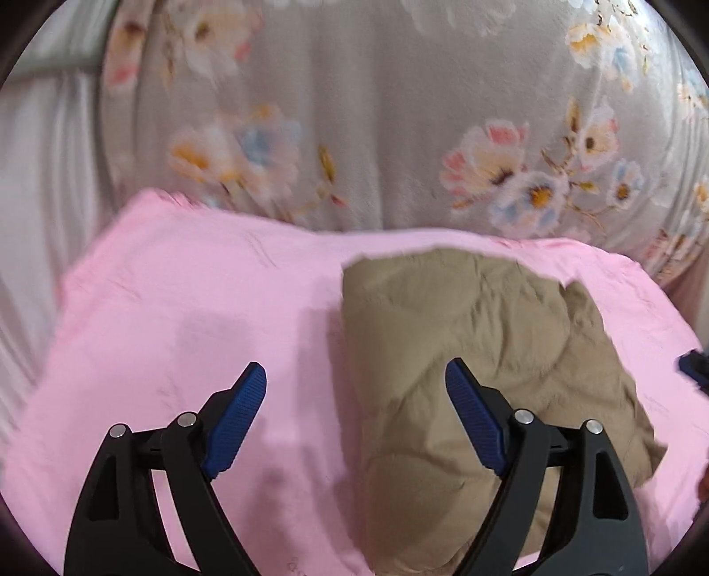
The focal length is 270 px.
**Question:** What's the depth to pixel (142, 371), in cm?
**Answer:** 23.5 cm

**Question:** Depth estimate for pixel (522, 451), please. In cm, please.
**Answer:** 5.2 cm

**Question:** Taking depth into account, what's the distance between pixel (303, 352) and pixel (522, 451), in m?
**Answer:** 0.278 m

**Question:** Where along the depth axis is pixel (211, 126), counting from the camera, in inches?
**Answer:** 15.0 in

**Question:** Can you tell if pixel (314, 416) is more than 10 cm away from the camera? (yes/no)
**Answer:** yes

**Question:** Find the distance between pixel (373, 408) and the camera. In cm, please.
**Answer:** 18.8 cm

